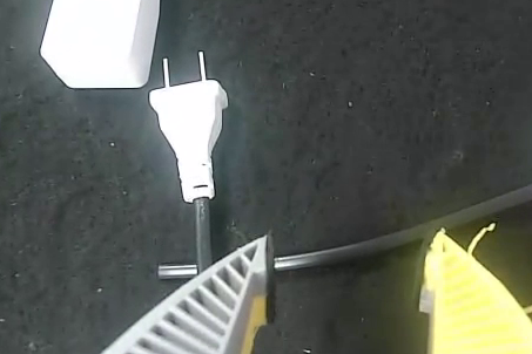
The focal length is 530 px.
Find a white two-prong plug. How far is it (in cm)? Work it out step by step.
Position in the image: (189, 109)
Endpoints: (165, 136), (221, 117)
Span in the image = √((221 - 165)² + (136 - 117)²) = 59 px
True span ≈ 1.9 cm
Distance from the camera = focal length · true span / span in the image = 530 · 1.9 / 59 = 17.1 cm
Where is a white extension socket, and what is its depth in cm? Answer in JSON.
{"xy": [100, 33], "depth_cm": 18.6}
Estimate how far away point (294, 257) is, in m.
0.172
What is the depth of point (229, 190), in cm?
18.4
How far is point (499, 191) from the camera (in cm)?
17.9
